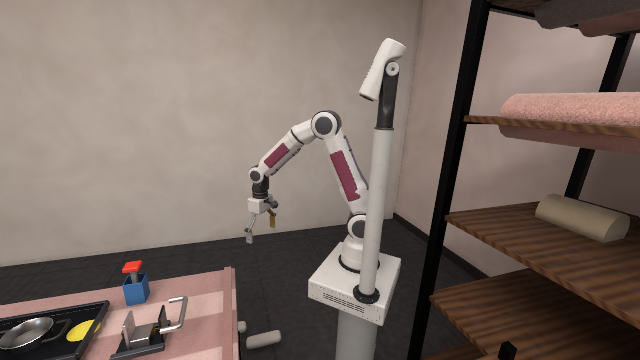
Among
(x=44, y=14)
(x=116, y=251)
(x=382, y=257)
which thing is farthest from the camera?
(x=116, y=251)

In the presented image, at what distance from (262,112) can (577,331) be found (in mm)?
2648

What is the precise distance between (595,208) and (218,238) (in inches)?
114.82

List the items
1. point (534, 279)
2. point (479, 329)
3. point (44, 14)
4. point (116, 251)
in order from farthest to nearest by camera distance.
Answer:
point (116, 251) → point (44, 14) → point (534, 279) → point (479, 329)

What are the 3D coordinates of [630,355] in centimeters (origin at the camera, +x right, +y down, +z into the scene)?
(128.0, 72.3, 106.2)

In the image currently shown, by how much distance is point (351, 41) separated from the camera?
8.837 ft

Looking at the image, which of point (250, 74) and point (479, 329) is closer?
point (479, 329)

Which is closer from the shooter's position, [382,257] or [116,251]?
[382,257]

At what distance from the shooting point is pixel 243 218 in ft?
9.393

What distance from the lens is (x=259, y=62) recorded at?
97.22 inches

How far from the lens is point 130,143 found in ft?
7.606

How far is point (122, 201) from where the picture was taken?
243.0 centimetres

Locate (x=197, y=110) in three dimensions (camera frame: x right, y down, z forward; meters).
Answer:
(-1.148, -0.651, 2.416)

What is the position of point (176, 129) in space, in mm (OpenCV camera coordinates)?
(-1339, -471, 2404)

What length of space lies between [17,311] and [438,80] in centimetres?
325.4

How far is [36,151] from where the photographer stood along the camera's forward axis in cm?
212.2

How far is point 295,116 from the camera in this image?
2.728 m

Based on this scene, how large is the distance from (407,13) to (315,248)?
8.961ft

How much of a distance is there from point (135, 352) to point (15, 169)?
96.77 inches

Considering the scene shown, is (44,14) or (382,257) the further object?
(44,14)

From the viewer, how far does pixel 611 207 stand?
1.504 m

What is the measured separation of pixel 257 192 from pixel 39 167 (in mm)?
2384

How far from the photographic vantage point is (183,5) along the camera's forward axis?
7.089 feet
